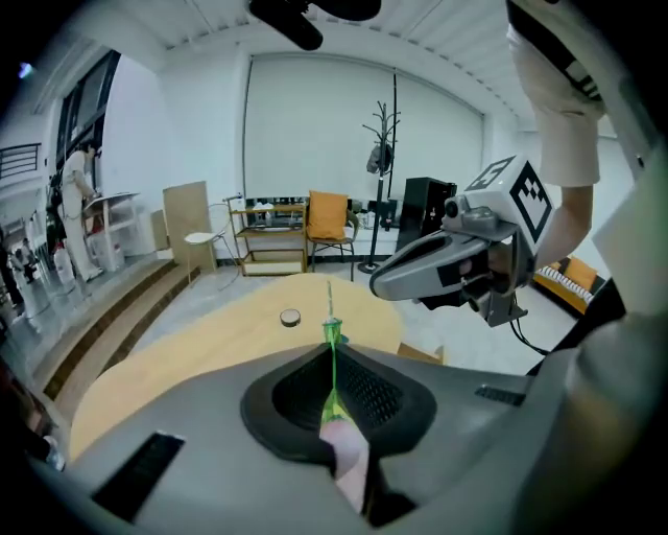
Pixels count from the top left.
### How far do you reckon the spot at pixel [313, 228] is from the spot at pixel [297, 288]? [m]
1.00 meters

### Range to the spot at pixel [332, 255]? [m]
1.93 meters

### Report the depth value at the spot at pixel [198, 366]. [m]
0.26 meters

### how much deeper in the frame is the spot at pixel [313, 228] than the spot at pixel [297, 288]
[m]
0.89 meters

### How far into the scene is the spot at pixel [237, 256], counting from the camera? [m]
1.68 meters

